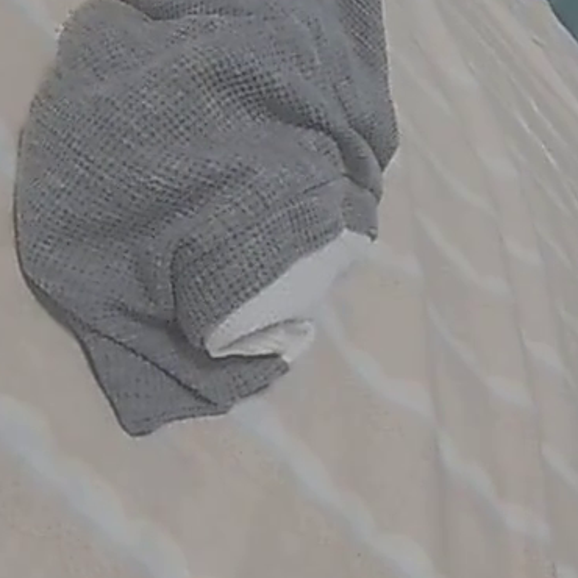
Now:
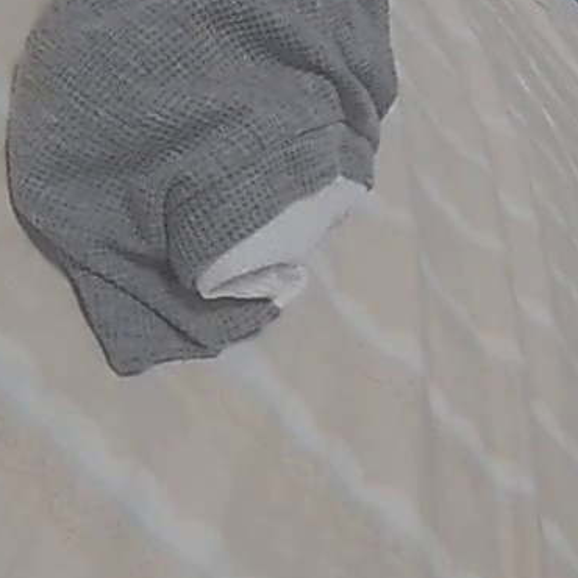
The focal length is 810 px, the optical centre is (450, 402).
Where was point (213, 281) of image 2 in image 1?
[221, 340]
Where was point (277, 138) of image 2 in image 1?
[281, 197]
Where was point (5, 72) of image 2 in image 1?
[11, 137]
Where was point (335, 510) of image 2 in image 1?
[348, 561]
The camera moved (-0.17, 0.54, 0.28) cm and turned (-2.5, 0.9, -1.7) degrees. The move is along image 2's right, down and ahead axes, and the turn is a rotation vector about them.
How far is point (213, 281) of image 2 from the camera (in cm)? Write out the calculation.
In image 1: (221, 340)
Lens distortion: too large to triangulate
Depth by eye: about 26.0 cm
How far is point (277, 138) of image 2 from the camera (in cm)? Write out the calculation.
In image 1: (281, 197)
Lens distortion: too large to triangulate
Depth by eye: about 25.6 cm
